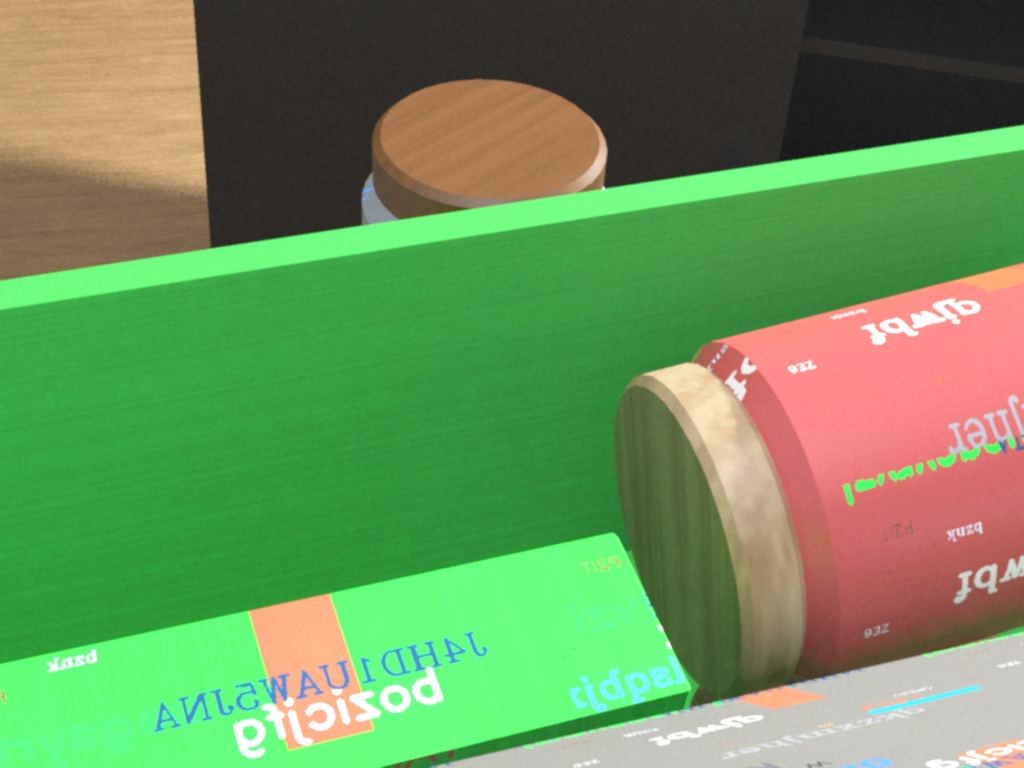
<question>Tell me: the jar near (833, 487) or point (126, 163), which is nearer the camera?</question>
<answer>jar near (833, 487)</answer>
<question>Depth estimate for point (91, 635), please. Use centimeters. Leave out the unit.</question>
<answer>42.1</answer>
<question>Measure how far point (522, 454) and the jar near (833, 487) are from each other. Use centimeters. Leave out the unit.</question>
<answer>10.7</answer>
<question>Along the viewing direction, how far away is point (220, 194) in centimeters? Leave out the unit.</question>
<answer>131.4</answer>
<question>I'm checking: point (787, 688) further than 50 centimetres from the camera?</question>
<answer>No</answer>
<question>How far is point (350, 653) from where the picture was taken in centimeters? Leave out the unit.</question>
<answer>31.3</answer>
